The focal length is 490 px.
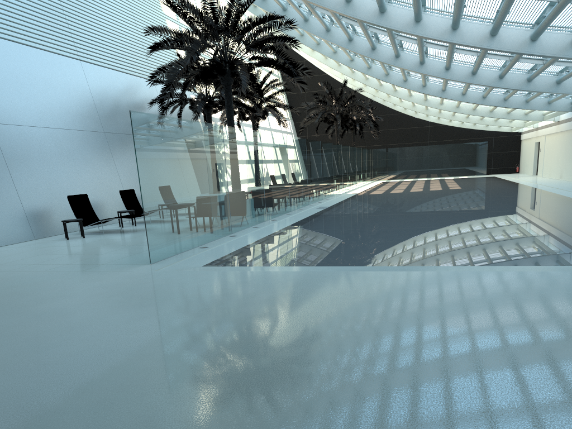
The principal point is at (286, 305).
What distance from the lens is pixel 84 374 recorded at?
4062mm

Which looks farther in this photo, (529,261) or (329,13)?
(329,13)

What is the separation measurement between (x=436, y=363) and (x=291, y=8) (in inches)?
756

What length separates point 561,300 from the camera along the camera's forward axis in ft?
17.4

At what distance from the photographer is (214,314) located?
554 cm

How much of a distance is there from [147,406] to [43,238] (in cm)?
1253

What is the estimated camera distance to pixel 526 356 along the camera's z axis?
12.8 ft

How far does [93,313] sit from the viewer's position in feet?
19.3

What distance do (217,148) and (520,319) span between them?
8.76m

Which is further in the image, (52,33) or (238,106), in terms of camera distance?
(238,106)

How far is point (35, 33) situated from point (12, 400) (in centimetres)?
1630

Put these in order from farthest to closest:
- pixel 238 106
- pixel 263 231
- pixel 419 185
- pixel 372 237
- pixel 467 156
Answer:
1. pixel 467 156
2. pixel 419 185
3. pixel 238 106
4. pixel 263 231
5. pixel 372 237

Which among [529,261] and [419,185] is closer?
[529,261]

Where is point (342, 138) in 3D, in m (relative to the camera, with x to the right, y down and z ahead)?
(4.89, -14.53, 42.41)

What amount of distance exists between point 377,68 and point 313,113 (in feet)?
28.4

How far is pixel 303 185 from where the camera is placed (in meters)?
19.5

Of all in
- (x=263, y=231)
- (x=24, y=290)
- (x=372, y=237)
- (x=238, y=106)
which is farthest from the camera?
(x=238, y=106)

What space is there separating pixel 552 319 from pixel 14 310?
627cm

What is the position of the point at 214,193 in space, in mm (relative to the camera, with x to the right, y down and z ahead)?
(-1681, -2634, 11497)

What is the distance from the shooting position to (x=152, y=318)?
5.54 meters

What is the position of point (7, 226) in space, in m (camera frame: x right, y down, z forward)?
(-7.52, -2.12, 13.16)

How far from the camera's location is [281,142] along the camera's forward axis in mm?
16497

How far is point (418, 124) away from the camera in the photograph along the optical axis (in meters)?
41.4
